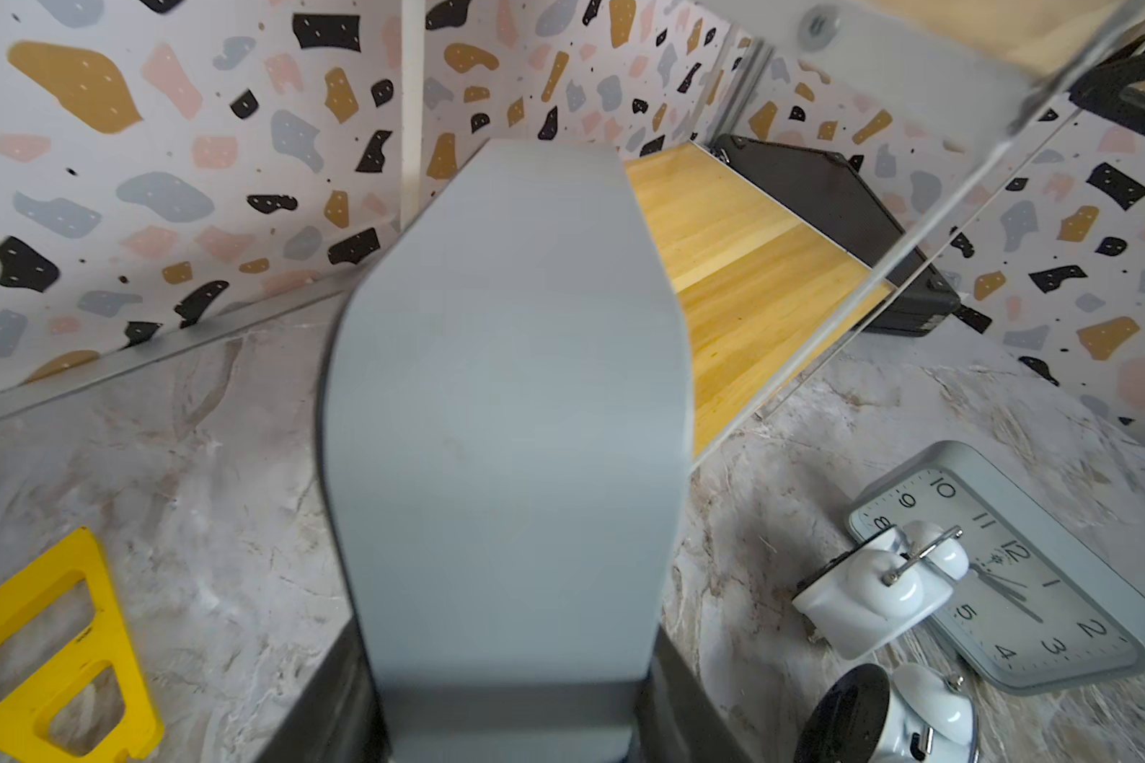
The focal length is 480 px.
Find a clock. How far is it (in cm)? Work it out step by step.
Pixel: (1048, 623)
Opposite edges: (950, 642), (1056, 521)
Span in the image = sqrt((1056 - 950)^2 + (642 - 521)^2) = 161 px
Real span ≈ 11.1 cm
Distance from the camera = focal length * real span / span in the image = 480 * 11.1 / 161 = 33.1 cm
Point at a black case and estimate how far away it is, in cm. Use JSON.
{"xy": [807, 178], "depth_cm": 64.7}
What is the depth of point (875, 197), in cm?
64.4
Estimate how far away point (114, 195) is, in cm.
33.6
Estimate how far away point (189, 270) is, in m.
0.40
